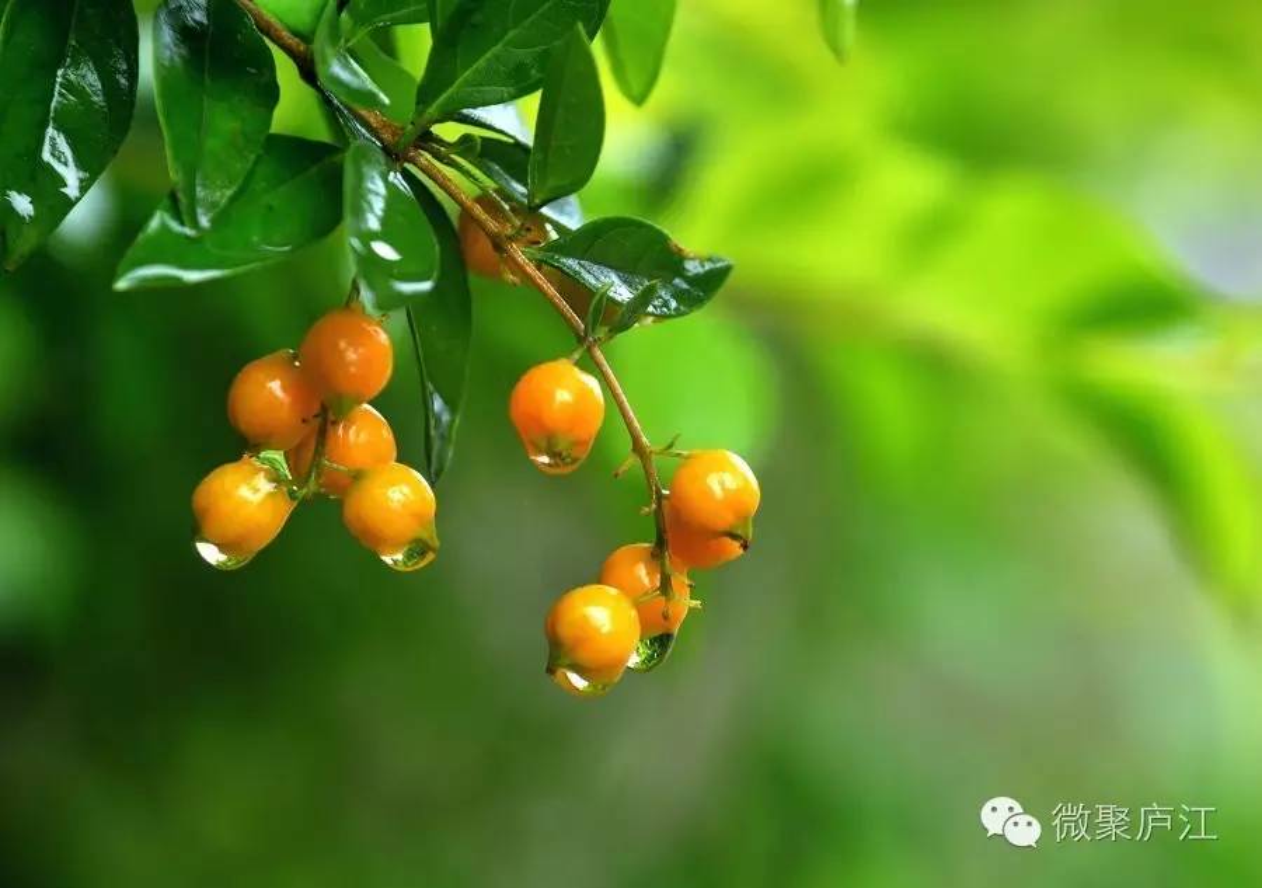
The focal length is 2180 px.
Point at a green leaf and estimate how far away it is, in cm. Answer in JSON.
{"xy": [440, 338], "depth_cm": 23.9}
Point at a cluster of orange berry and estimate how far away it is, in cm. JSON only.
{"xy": [631, 570], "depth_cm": 24.0}
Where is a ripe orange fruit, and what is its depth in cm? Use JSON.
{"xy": [557, 414], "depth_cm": 22.5}
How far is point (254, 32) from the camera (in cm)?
22.8
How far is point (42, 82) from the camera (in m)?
0.230
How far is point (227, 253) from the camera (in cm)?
20.9
